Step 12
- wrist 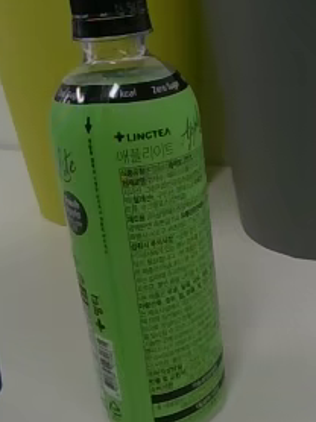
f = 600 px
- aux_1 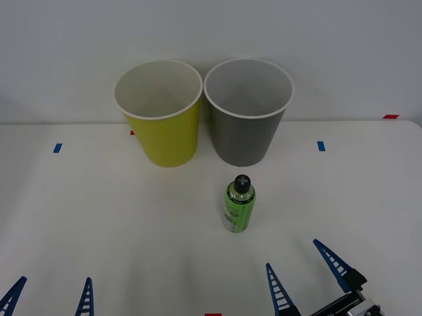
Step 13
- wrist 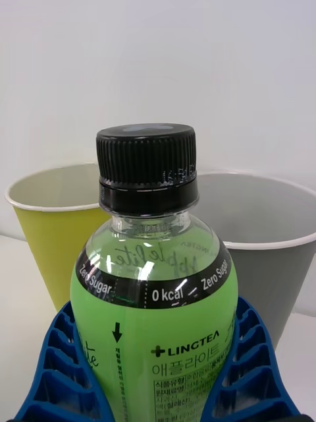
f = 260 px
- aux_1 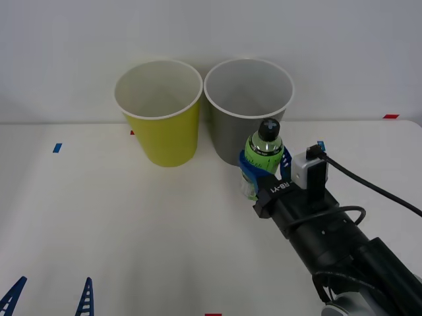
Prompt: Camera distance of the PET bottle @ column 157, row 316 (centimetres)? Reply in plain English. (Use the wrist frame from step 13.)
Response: It's about 8.2 centimeters away.

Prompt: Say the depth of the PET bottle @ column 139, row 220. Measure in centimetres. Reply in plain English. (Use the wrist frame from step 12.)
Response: Maybe 23.9 centimeters.

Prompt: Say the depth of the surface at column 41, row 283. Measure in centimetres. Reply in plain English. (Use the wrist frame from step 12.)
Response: Roughly 44.6 centimeters from the viewpoint.

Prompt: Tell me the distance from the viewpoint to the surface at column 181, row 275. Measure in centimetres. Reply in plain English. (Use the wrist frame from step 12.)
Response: Maybe 25.5 centimeters.

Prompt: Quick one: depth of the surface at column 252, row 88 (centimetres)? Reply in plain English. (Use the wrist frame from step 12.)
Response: That's 39.3 centimeters.

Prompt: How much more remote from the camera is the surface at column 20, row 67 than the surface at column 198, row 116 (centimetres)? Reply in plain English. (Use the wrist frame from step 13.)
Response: Close to 8.1 centimeters.

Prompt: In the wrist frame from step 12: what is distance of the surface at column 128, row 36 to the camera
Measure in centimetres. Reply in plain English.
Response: 22.7 centimeters from the camera.

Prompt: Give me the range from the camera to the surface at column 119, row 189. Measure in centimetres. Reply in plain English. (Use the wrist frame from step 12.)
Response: The camera is 23.3 centimeters from the surface at column 119, row 189.

